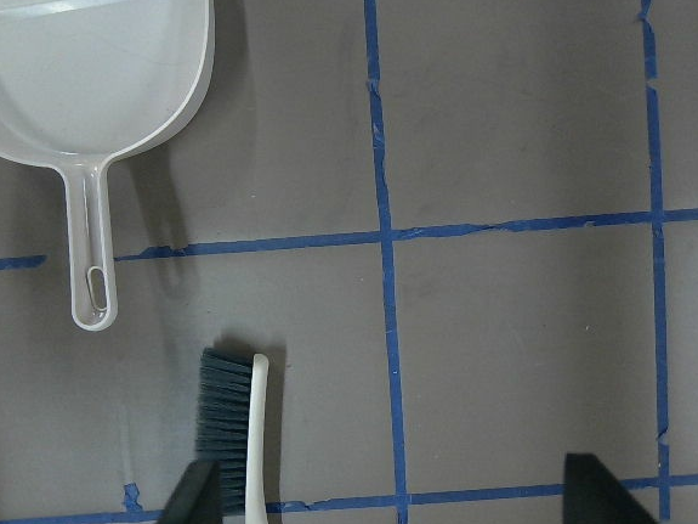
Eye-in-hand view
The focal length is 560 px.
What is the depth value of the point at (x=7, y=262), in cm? 49.9
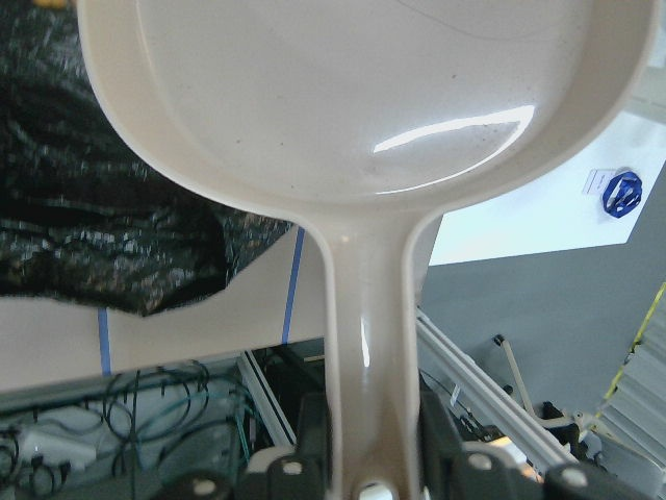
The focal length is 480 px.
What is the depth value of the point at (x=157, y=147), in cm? 19.4
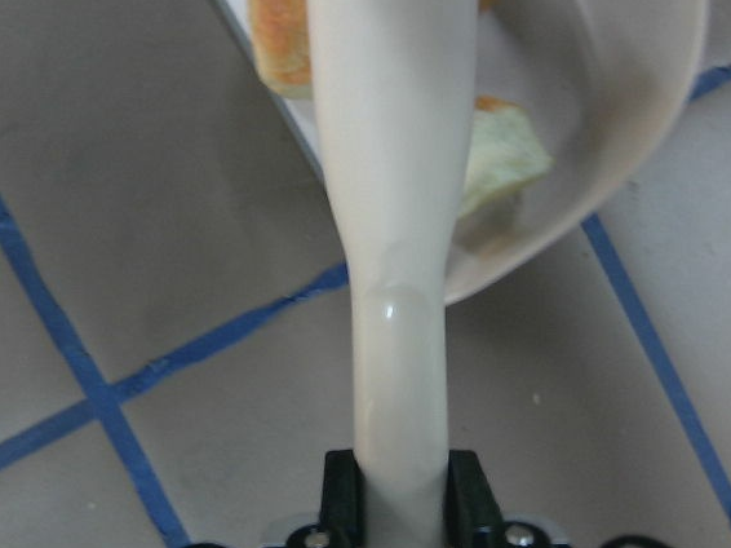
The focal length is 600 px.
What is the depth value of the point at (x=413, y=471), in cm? 14.0
